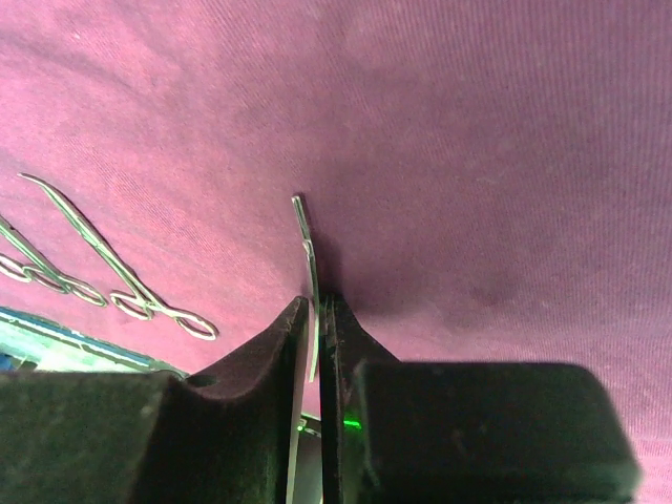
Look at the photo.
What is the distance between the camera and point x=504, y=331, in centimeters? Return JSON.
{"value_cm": 12.4}
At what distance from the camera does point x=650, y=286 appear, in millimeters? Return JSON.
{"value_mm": 88}
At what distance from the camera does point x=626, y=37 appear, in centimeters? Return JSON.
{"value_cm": 5.3}
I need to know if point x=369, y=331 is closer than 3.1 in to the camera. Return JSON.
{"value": false}
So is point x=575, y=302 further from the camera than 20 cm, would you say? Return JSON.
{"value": false}
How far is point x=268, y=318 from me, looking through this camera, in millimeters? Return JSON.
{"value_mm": 179}
